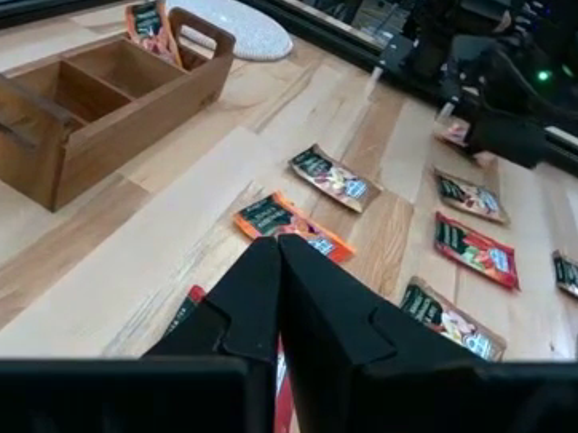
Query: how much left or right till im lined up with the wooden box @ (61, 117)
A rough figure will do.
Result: Left 10 centimetres.
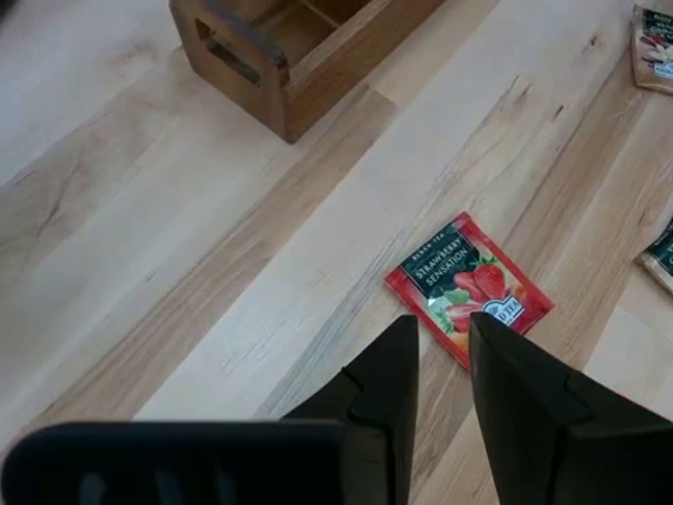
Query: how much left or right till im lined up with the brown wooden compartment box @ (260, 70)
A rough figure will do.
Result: Left 8 centimetres.
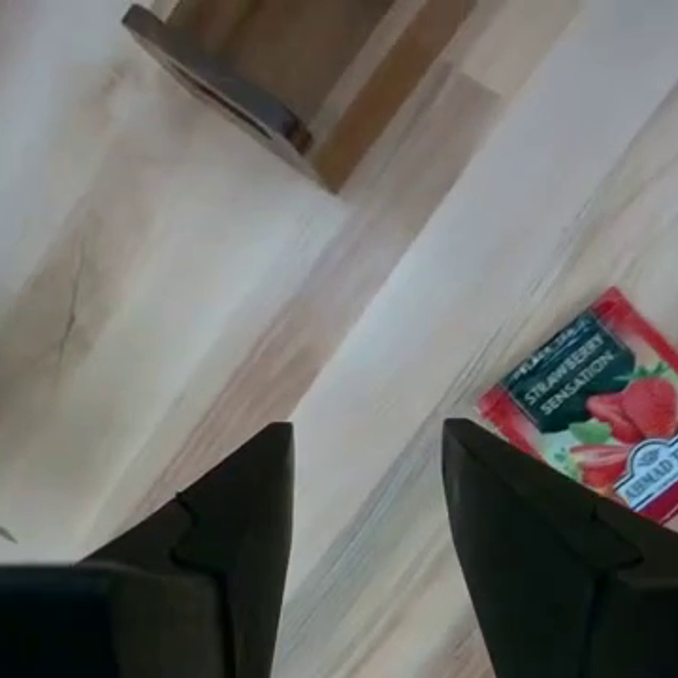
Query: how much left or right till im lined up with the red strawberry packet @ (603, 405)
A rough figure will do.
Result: Right 9 centimetres.
